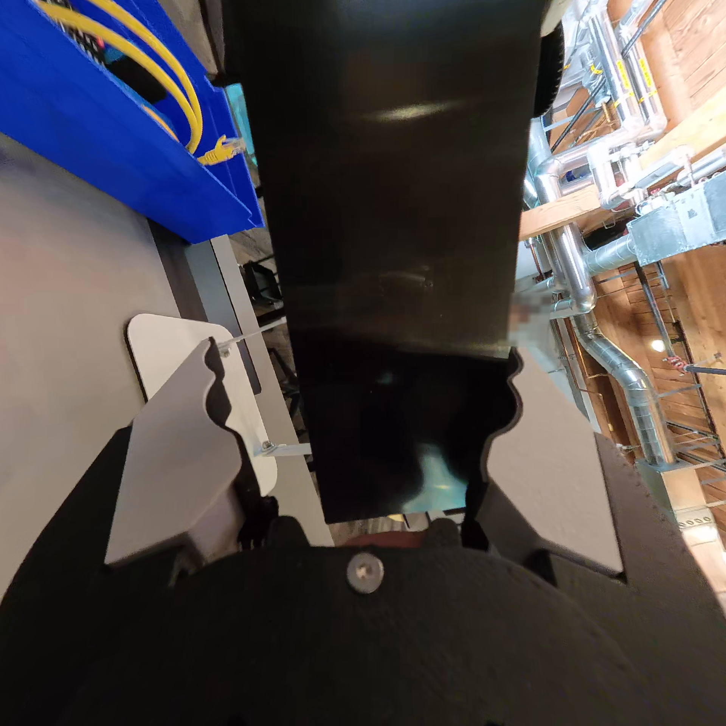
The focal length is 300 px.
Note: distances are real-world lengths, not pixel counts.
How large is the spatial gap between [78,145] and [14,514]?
0.890 feet

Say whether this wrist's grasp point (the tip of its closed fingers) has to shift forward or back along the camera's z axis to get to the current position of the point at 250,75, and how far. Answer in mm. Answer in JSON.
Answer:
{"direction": "back", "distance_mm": 81}

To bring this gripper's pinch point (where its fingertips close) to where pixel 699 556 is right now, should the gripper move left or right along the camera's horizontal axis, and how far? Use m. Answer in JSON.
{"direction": "right", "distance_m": 2.896}

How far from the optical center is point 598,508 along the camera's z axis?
0.063 meters

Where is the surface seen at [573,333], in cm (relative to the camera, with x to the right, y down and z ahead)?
(265.8, -37.0, 384.1)

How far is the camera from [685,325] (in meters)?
2.444

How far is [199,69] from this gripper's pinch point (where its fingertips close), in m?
0.480

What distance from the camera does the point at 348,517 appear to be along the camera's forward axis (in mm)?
127

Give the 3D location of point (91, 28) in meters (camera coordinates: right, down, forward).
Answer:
(-0.159, -0.196, 0.178)

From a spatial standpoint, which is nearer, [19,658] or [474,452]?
[19,658]

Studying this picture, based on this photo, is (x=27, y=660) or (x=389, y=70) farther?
(x=389, y=70)

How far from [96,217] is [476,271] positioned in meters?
0.354

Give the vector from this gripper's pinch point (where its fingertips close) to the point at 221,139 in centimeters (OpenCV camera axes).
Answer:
(-12.9, -18.8, 12.4)

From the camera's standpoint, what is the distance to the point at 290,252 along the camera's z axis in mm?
86

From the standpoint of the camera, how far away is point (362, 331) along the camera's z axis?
0.318 feet

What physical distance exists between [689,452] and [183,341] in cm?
447.1

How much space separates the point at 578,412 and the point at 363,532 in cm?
324.4

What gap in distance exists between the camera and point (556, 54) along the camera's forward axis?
5.72 inches

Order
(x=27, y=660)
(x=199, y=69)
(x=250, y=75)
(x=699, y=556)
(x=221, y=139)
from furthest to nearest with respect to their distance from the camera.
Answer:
(x=699, y=556) > (x=199, y=69) > (x=221, y=139) > (x=250, y=75) > (x=27, y=660)

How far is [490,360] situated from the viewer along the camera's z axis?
102 mm

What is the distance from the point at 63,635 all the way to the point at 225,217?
411 mm

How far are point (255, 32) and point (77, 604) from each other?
117 mm

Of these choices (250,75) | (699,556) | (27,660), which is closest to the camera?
(27,660)

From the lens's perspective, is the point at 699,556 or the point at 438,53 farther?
the point at 699,556

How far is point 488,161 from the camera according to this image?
81 millimetres

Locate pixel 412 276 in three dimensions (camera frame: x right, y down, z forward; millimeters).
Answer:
(15, -26, 92)

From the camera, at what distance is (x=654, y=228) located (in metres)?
1.880
